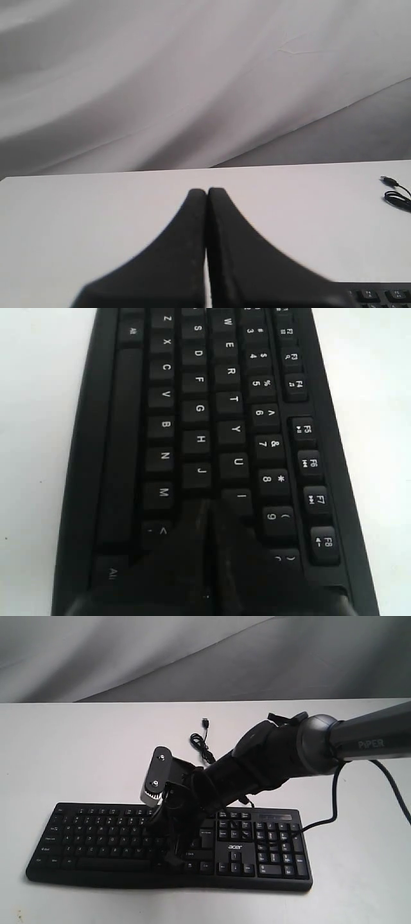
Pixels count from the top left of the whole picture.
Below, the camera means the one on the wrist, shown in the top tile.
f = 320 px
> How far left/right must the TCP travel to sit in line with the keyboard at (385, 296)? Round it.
It comes to 13 cm to the right.
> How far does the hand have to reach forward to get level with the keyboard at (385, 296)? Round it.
About 8 cm.
